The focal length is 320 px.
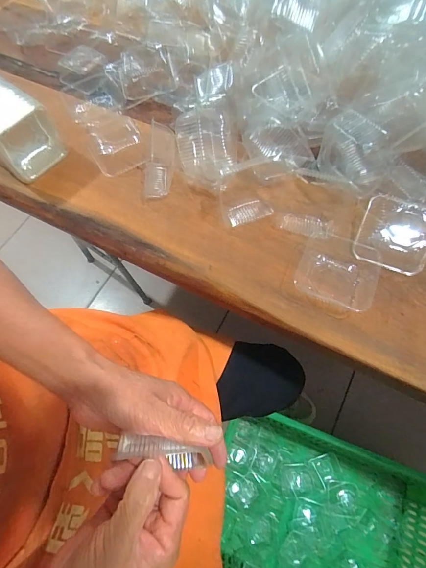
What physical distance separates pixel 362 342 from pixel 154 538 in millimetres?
238

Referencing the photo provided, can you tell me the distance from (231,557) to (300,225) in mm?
787

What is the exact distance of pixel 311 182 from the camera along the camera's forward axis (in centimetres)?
39.9

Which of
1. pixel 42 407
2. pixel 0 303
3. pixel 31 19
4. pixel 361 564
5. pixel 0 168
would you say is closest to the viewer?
pixel 0 303

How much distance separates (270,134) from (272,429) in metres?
0.734

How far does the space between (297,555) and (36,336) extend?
2.791 ft

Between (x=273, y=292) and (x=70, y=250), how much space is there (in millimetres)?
963

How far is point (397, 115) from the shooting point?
359mm

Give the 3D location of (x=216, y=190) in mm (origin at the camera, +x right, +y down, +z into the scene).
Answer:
(4, -114, 394)

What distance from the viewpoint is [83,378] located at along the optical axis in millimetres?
242

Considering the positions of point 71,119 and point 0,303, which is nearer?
point 0,303

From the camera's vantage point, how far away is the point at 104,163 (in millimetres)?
419

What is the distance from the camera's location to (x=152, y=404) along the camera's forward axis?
0.242 m

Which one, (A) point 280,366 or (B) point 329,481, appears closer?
(A) point 280,366

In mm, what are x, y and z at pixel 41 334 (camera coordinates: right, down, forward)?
(-136, 40, 256)

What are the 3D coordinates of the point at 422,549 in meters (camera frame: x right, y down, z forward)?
(0.453, 0.574, 0.700)

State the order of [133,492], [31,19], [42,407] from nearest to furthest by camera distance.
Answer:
[133,492], [42,407], [31,19]

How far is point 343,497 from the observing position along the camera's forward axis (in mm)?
801

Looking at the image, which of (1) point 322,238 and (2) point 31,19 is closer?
(1) point 322,238

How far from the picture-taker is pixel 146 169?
413 mm

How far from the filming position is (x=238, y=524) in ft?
2.594

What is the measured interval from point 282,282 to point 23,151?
360mm

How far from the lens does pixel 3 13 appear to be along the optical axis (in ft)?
1.866
